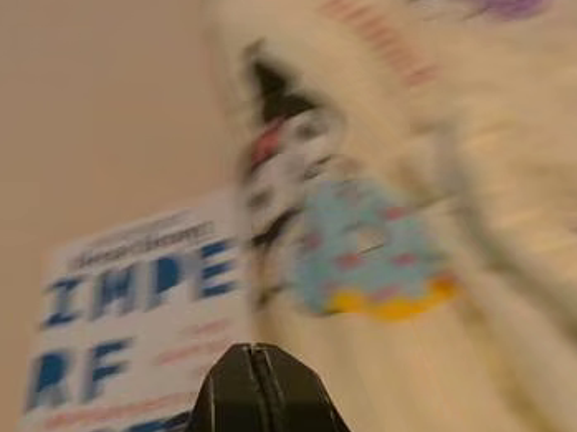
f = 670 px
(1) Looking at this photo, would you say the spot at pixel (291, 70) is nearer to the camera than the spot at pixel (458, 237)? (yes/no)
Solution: No.
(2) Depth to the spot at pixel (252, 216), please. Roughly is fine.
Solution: 50 cm.
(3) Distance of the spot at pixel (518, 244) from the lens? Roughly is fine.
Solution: 42 cm.
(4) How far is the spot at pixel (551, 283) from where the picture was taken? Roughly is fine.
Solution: 40 cm.
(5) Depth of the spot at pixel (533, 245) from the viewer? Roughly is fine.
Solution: 41 cm.
